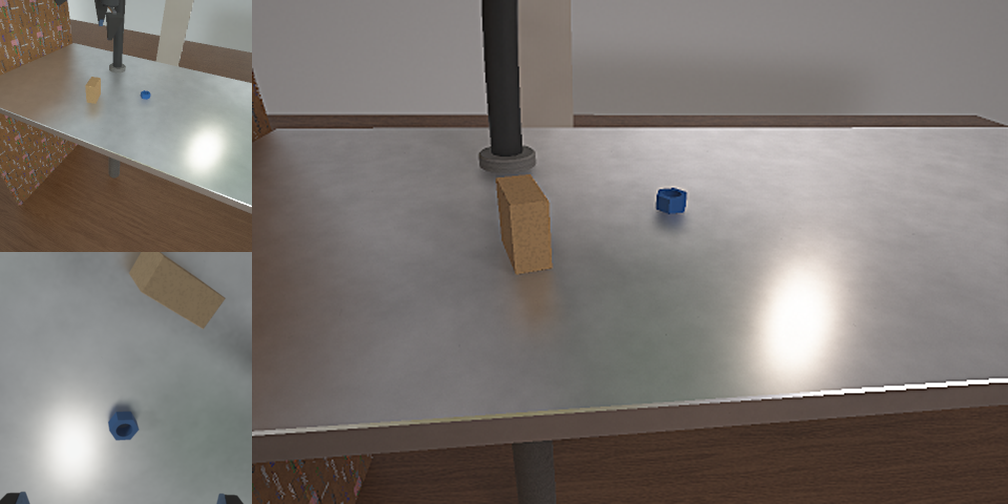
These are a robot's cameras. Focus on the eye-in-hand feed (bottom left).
The nut lies ahead of the gripper tips, along the gripper axis, by 26 cm.
The Euclidean distance from the gripper fingertips to the box is 22 cm.
For the fingers to line up with the nut, the hand should shift 3 cm left.
